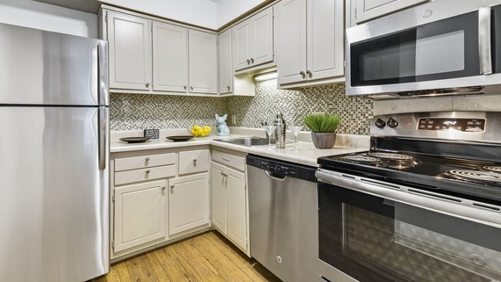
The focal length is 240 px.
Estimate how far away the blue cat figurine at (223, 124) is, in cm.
304.9
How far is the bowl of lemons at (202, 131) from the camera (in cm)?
289.7
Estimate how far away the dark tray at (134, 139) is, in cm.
235.5
